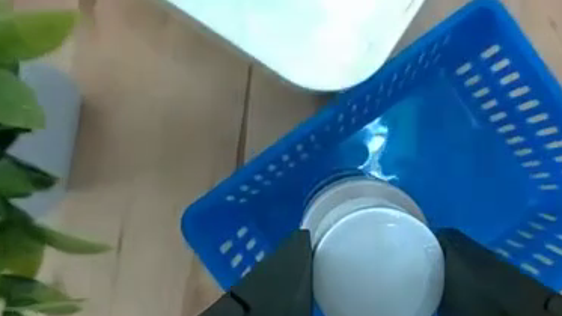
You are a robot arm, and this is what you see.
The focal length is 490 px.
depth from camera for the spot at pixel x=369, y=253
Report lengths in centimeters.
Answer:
9.4 cm
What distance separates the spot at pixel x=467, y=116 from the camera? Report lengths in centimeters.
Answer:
23.7 cm
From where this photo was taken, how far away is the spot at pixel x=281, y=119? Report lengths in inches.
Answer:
9.6 in
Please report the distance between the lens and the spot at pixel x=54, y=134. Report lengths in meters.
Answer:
0.219 m
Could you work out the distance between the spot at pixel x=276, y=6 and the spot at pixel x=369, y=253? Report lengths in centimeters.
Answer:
10.1 cm
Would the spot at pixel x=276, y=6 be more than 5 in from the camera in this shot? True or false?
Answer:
true
